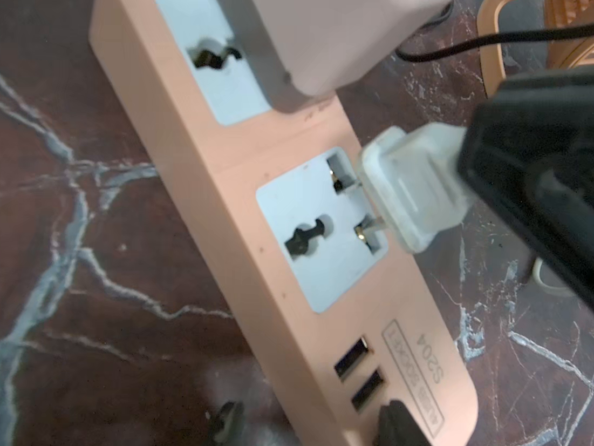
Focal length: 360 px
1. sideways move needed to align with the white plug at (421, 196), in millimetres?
Just about 26 mm right.
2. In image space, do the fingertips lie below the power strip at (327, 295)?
Yes.
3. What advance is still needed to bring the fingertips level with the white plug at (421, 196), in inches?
About 0.5 in.
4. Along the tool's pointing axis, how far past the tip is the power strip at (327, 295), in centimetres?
1.3 cm or so.
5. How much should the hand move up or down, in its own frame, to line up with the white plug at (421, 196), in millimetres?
Go 53 mm up.
